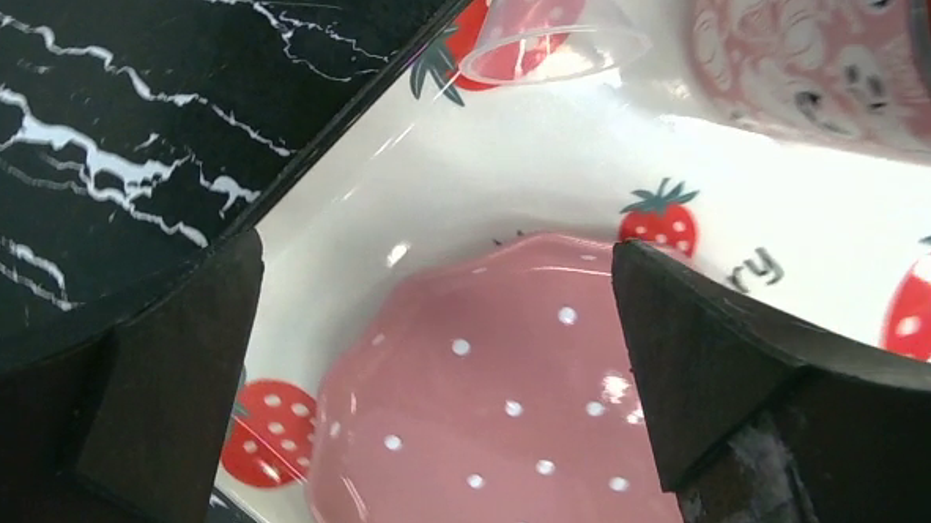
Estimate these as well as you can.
Input: how far is the funnel away from the gripper tips
Output: 0.12 metres.
